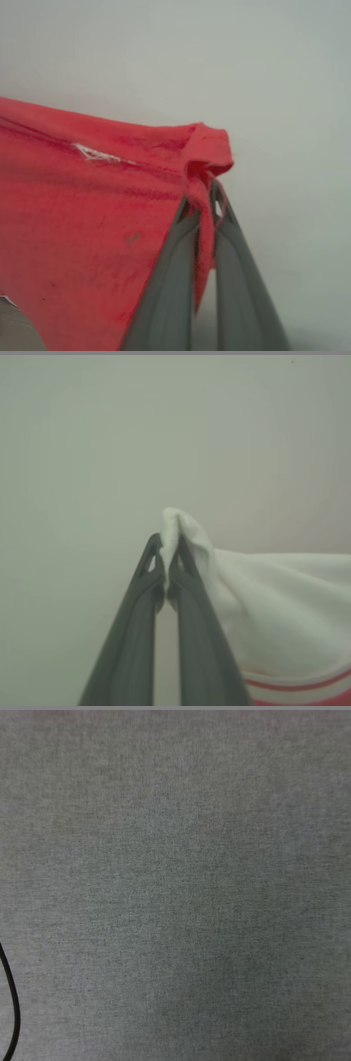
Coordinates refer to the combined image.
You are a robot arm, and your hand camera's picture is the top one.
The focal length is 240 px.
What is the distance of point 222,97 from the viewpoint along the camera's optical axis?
225 millimetres

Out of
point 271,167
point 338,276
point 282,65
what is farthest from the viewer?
point 338,276

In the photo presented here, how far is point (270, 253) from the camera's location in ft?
1.05

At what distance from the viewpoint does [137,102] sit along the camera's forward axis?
244mm

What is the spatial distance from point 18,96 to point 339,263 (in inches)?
17.55

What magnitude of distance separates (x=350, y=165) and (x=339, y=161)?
0.044 ft

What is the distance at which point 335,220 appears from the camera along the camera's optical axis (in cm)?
27.2

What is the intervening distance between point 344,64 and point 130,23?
0.19 meters

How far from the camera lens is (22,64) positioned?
0.24m

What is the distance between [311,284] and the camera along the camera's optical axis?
33.8 centimetres

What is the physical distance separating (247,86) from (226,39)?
4.4cm

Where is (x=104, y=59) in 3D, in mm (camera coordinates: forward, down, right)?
(229, -108, -67)

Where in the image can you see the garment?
(37, 195)

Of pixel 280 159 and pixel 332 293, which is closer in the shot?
pixel 280 159

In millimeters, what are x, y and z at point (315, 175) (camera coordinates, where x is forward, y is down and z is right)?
(247, 0, 154)

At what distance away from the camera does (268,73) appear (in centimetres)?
20.7

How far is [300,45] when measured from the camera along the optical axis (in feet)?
0.62

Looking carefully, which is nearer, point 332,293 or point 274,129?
point 274,129
